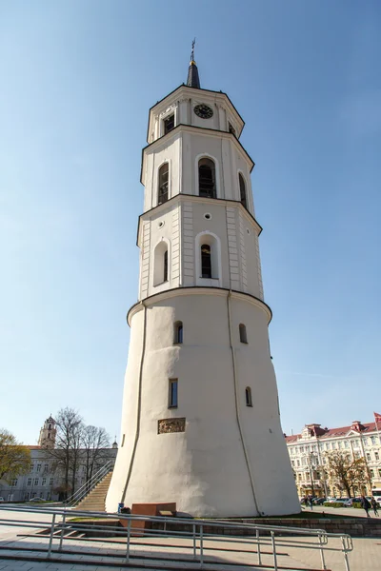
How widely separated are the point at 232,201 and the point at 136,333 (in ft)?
26.9

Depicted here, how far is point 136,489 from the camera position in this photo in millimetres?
14391

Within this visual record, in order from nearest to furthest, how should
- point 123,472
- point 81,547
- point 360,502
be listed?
1. point 81,547
2. point 123,472
3. point 360,502

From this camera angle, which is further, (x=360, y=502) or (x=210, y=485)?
(x=360, y=502)

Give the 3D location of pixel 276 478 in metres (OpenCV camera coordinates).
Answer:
(3.14, 7.03, 14.95)

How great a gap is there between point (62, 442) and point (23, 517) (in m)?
30.8

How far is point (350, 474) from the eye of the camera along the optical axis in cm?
5731

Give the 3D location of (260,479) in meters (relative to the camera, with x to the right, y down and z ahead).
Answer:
(2.47, 6.83, 14.45)

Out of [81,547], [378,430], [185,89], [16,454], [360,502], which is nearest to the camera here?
[81,547]

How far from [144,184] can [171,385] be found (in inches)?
541

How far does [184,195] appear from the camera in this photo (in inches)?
802

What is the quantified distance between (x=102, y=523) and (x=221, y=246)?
1236 cm

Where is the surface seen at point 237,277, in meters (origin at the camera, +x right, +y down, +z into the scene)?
(2.19, -0.38, 19.06)

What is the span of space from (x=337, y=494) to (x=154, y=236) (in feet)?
257

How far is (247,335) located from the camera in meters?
17.5

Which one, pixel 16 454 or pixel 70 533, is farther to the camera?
pixel 16 454

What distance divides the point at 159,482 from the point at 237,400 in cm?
404

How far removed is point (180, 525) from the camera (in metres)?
12.1

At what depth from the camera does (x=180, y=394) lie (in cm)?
1554

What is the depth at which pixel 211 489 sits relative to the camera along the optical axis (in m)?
13.7

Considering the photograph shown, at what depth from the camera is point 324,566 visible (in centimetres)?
857

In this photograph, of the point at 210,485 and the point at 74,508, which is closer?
the point at 210,485

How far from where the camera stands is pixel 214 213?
67.4 feet
